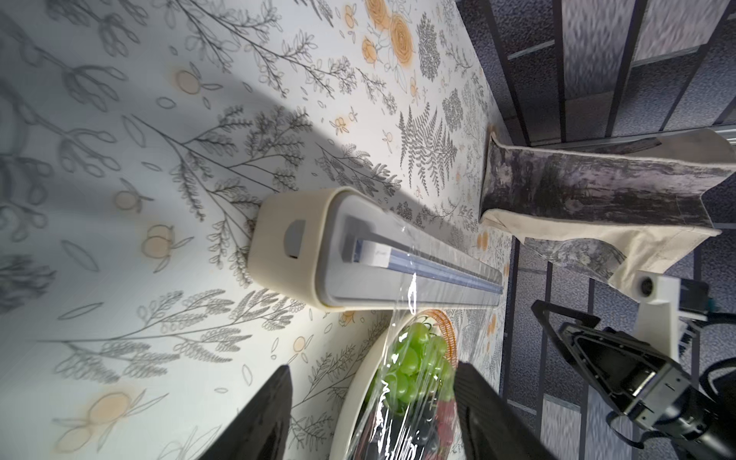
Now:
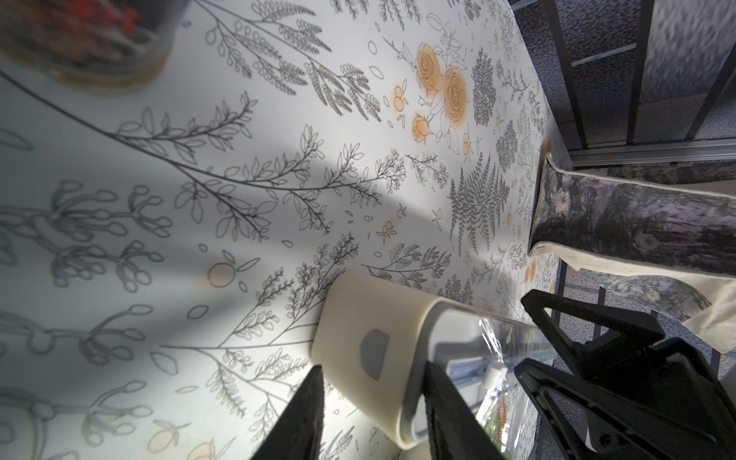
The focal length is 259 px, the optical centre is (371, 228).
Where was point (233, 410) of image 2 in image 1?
[192, 210]
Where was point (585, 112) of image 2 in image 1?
[524, 107]
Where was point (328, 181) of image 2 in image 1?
[285, 52]
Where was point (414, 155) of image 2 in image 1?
[365, 72]
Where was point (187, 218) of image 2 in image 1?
[160, 21]
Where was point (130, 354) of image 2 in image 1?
[104, 107]
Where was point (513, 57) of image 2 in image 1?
[455, 34]
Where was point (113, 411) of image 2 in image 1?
[86, 150]
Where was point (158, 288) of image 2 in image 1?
[133, 64]
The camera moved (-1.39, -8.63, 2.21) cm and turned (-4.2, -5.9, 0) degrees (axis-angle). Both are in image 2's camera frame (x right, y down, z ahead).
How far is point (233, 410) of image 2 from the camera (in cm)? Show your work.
Match in image 1: (192, 210)
Lens distortion: small, but non-square pixels can throw off triangulation
Estimated depth ≈ 10.5 cm
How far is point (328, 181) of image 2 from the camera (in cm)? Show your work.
Match in image 1: (285, 52)
Lens distortion: small, but non-square pixels can throw off triangulation
Estimated depth ≈ 12.8 cm
